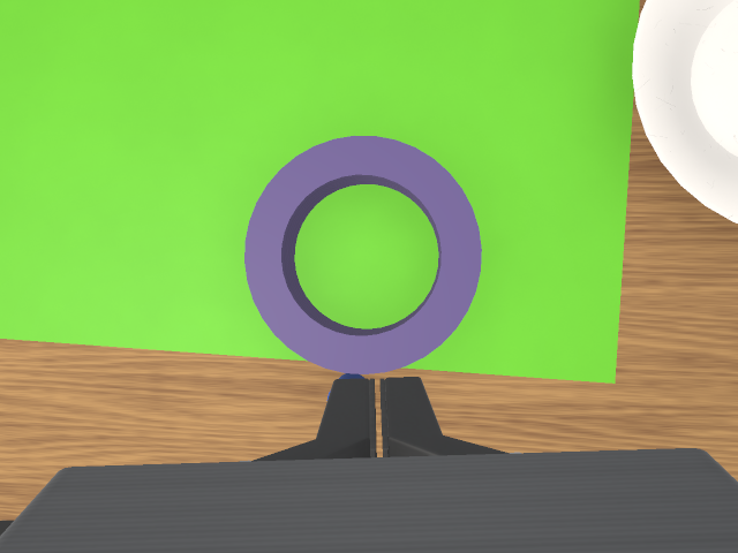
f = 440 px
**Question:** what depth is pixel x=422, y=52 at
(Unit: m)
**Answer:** 0.228 m

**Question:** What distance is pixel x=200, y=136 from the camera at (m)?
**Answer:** 0.241 m

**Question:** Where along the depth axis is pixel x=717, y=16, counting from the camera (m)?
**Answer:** 0.210 m

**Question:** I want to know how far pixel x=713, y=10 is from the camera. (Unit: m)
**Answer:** 0.208 m

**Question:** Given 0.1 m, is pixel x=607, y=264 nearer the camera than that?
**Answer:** no

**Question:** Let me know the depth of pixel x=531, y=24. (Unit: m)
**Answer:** 0.222 m

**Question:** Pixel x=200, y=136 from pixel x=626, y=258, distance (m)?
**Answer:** 0.230 m

